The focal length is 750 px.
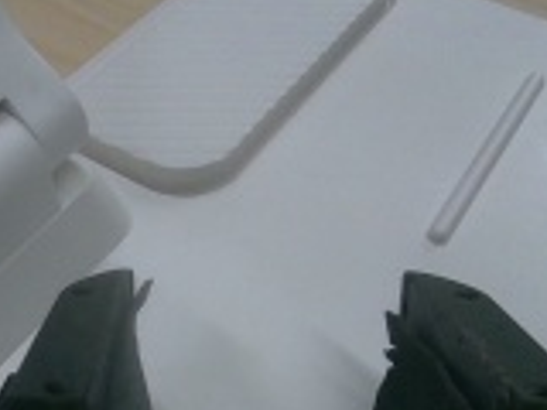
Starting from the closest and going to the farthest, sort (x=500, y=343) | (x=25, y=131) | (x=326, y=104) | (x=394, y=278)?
(x=500, y=343) → (x=25, y=131) → (x=394, y=278) → (x=326, y=104)

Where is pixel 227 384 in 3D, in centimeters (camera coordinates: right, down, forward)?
(-0.7, 2.7, 11.1)

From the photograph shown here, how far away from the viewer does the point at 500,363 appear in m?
0.072

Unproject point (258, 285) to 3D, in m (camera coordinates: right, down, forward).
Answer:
(-0.003, 0.014, 0.125)

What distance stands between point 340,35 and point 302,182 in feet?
0.136

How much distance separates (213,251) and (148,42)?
0.057m

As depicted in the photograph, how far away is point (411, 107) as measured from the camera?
0.157 metres

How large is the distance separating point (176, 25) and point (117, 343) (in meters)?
0.103

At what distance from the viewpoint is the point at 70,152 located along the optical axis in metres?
0.113

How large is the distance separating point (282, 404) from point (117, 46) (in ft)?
0.296

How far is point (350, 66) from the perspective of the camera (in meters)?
0.165

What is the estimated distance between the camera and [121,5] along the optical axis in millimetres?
213

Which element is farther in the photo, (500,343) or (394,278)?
(394,278)

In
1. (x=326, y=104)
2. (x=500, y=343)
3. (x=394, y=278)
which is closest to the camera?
(x=500, y=343)

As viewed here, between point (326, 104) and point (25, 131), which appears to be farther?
point (326, 104)

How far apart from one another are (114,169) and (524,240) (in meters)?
0.075

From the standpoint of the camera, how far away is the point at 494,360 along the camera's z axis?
7.3 centimetres

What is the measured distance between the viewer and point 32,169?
4.22 inches

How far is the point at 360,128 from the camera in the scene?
0.152 metres

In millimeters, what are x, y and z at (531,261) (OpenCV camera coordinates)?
(44, 10, 133)

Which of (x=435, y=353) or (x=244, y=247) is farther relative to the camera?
(x=244, y=247)

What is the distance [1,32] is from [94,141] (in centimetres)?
3.8

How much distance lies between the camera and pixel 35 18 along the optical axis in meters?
0.207
